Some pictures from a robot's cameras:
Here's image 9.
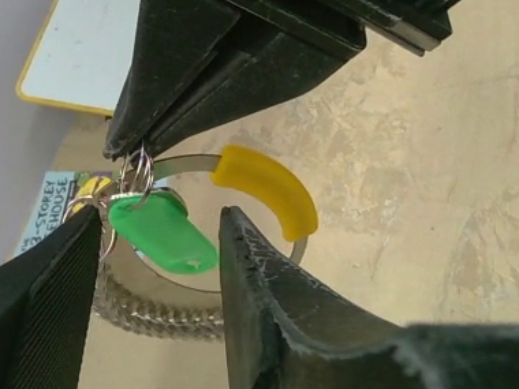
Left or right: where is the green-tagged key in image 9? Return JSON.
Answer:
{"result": "left"}
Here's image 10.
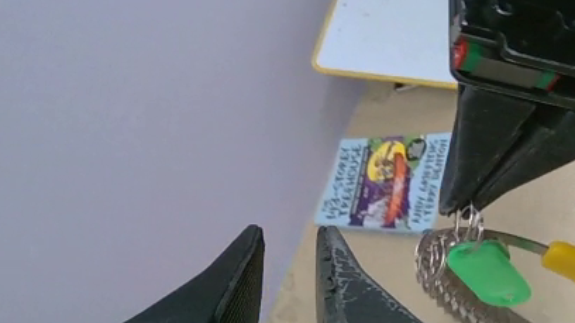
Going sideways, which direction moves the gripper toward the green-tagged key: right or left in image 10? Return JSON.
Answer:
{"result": "right"}
